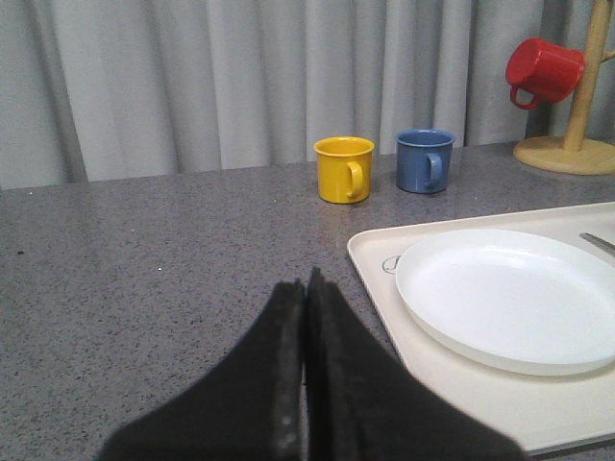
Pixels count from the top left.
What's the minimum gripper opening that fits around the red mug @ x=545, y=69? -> 9.2 centimetres
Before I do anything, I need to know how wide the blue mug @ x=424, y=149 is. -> 6.6 centimetres
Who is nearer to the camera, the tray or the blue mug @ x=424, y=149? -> the tray
